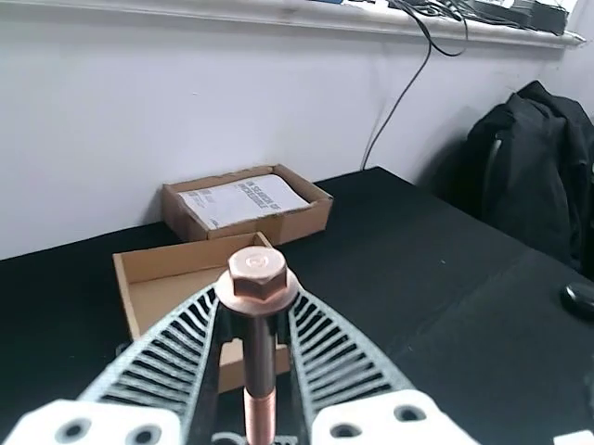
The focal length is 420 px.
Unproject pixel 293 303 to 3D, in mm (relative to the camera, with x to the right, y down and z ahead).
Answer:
(1, 22, 106)

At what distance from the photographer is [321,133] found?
68.0 cm

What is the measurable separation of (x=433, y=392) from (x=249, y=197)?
0.988 feet

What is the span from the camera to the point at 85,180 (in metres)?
0.47

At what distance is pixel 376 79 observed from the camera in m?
0.71

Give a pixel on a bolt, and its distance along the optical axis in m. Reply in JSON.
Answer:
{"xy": [252, 276], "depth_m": 0.102}

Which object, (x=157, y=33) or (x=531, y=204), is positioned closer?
(x=157, y=33)

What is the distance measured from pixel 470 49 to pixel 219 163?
1.992 feet

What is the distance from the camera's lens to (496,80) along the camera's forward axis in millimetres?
1007

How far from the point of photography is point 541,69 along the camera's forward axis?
116.2 centimetres

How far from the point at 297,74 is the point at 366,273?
0.29 m

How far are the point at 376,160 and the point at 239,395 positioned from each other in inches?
23.17

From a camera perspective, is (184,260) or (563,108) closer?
(184,260)

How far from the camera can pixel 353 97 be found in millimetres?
691

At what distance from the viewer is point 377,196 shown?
724 millimetres

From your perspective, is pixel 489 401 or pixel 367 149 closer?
pixel 489 401

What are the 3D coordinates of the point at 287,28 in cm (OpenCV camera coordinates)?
(-0.1, -24.1, 54.2)

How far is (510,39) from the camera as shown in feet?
3.10
